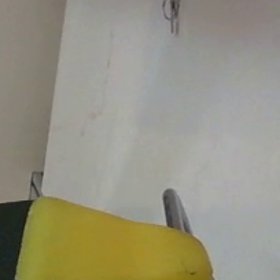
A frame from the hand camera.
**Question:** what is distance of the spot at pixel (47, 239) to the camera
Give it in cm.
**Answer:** about 10.6 centimeters

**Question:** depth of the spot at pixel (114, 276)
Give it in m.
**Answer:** about 0.098 meters

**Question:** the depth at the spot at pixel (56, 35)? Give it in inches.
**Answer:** about 27.9 inches

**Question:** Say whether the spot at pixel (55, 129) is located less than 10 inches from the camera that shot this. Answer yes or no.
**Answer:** no

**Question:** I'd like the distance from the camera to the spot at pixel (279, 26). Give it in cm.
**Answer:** about 24.1 centimeters

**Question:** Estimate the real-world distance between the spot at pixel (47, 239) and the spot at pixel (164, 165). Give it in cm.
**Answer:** about 24.7 centimeters

